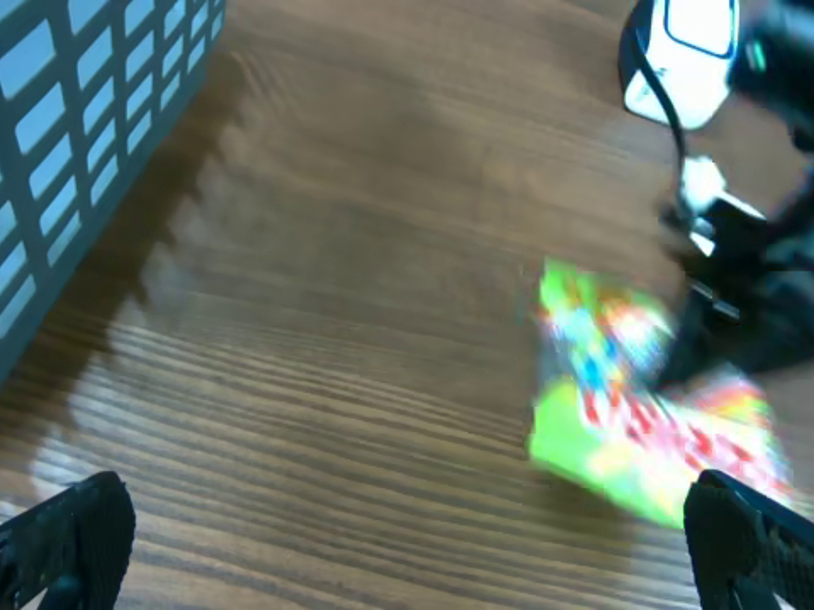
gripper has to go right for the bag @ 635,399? Yes
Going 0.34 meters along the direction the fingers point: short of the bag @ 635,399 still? No
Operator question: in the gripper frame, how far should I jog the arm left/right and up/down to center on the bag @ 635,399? Right by 0.117 meters, down by 0.100 meters
